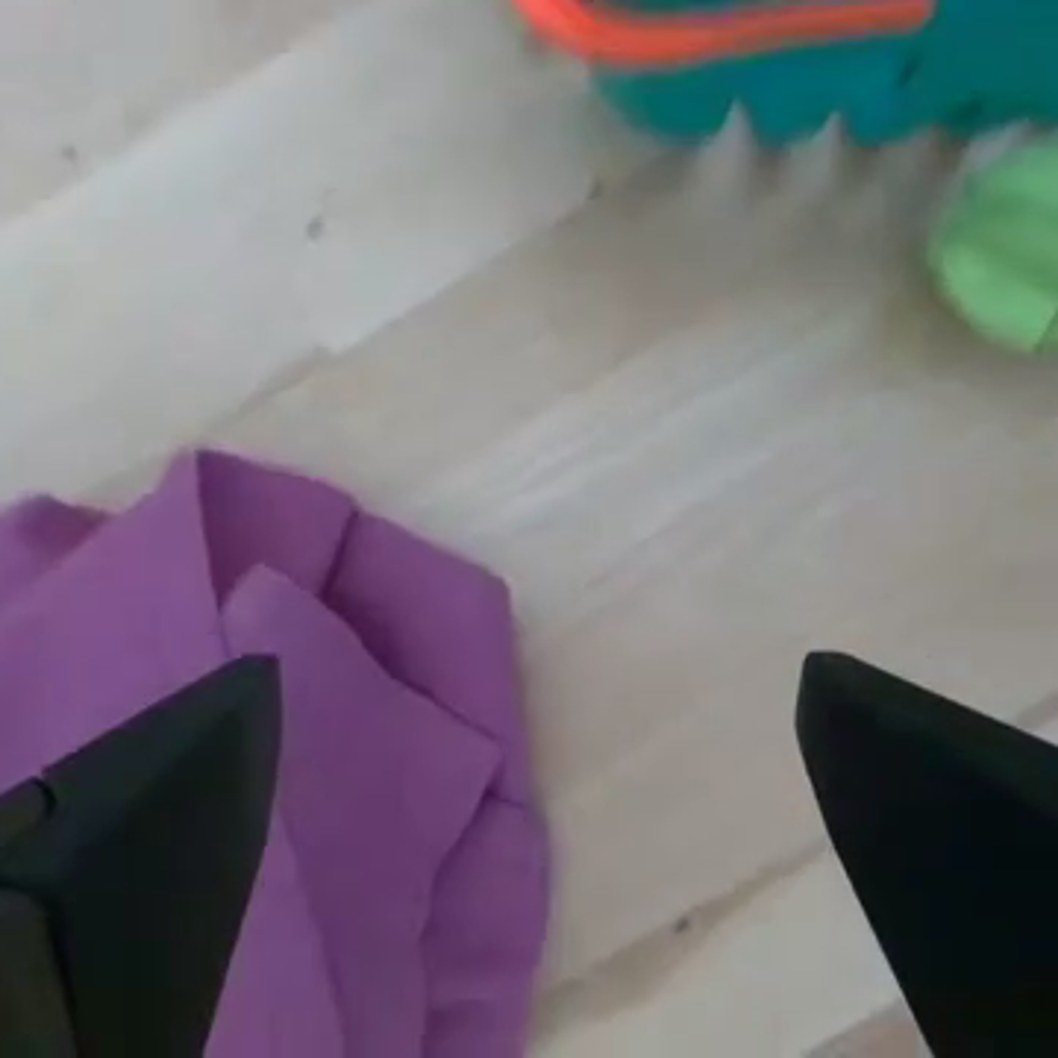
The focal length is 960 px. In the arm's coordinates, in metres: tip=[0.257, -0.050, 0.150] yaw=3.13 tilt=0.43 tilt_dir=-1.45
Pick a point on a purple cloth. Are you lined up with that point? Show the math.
Purple cloth: pixel (63, 612)
Going straight down, the gripper lands at: (533, 649)
Gap right in the image ≈ -0.106 m
Gap up in the image ≈ 0.011 m
Image right, in the arm's axes = (cos(yaw), sin(yaw)) = (cos(3.13), sin(3.13)) = (-1.000, 0.012)
Image up, in the arm's axes = (-sin(yaw), cos(yaw)) = (-0.012, -1.000)
Move = gap right × image right + gap up × image up = -0.106 × (-1.000, 0.012) + 0.011 × (-0.012, -1.000) = (0.106, -0.012) m
Goal = tip + move = (0.257, -0.050) + (0.106, -0.012) = (0.363, -0.062) m
Distance to move = √(0.106² + (-0.012)²) = 0.107 m
Lined up (within 0.02 m)? 0.107 ≥ 0.02, so no
